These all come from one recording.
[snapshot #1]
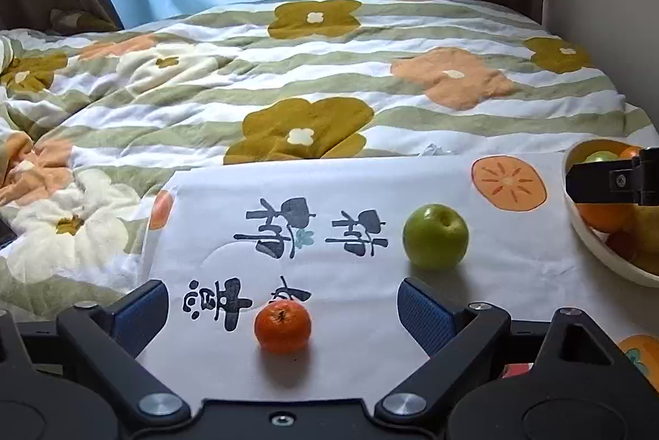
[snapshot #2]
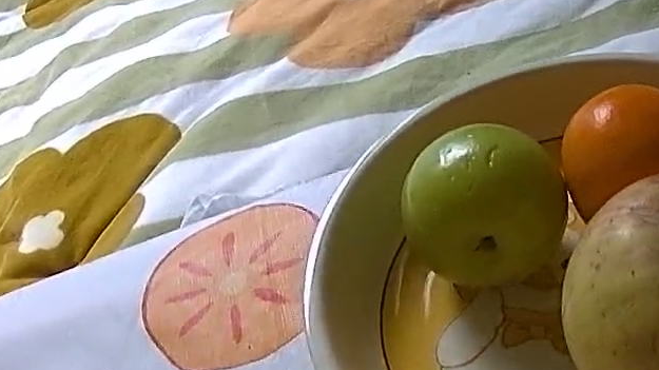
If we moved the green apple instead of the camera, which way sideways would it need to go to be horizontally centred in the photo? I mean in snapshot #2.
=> left
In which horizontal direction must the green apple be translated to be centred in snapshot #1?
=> left
